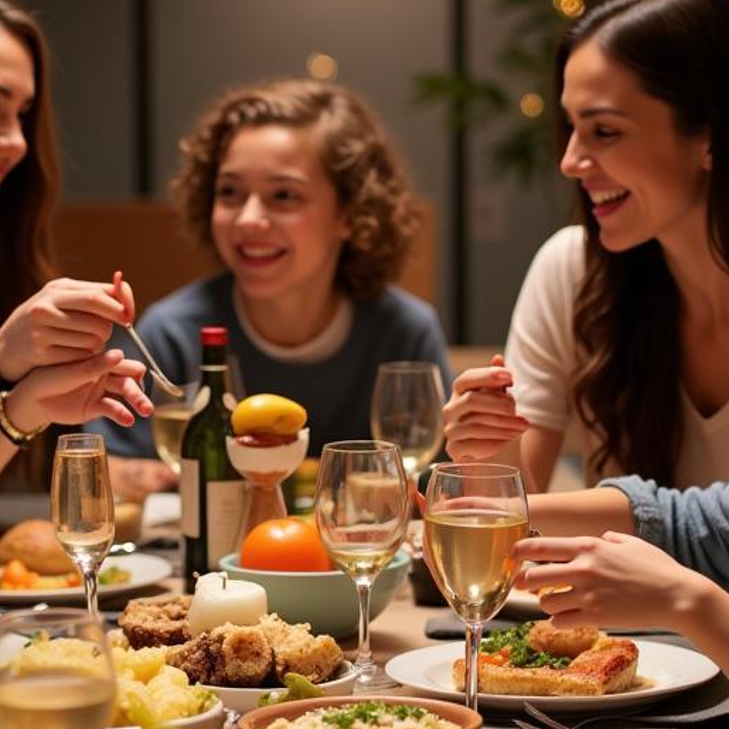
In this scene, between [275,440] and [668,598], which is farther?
[275,440]

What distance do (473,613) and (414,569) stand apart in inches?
27.0

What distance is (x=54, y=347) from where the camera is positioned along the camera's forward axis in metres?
2.17

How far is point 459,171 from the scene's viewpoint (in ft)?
23.4

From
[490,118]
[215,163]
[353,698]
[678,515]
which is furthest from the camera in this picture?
[490,118]

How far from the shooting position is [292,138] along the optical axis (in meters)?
3.51

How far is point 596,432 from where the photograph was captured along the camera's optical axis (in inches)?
114

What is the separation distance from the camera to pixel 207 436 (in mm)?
2357

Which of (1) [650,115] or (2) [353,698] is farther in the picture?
(1) [650,115]

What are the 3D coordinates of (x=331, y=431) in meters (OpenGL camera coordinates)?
(-0.06, -0.12, -3.37)

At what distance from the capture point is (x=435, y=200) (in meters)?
7.15

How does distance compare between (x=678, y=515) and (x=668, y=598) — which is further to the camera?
(x=678, y=515)

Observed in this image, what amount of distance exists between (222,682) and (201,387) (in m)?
0.78

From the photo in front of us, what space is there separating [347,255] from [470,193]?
3571mm

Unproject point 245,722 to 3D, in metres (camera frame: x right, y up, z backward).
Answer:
(-0.09, -0.28, -1.44)

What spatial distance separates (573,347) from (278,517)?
89 cm

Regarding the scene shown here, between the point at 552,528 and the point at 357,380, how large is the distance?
4.54ft

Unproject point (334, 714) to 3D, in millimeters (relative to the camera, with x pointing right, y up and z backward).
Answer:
(-23, -272, -1442)

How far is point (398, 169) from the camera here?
143 inches

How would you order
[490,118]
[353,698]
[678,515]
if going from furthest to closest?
[490,118] > [678,515] > [353,698]

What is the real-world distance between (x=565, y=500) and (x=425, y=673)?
0.45m

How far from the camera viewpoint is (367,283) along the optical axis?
3609mm

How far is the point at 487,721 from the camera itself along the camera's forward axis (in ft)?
5.53
